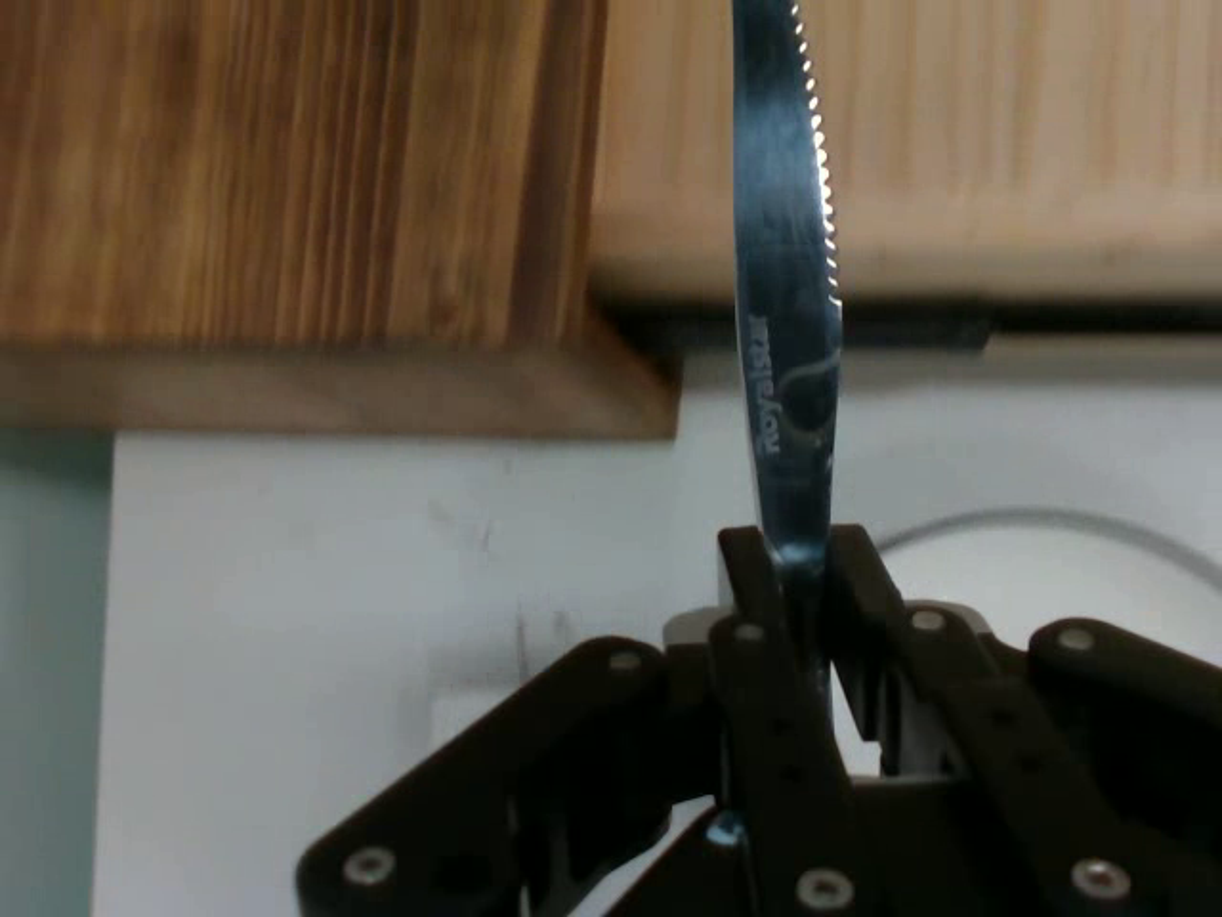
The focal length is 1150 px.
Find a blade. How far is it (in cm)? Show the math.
Location: (783, 199)
Endpoints: (738, 293), (835, 287)
Size in pixels = sqrt((835 - 738)^2 + (293 - 287)^2) = 97 px
Actual size: about 1.5 cm
Distance from the camera = focal length * actual size / size in pixels = 1150 * 1.5 / 97 = 17.8 cm
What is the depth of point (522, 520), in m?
0.440
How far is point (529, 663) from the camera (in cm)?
42.9
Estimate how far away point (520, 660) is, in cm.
43.0
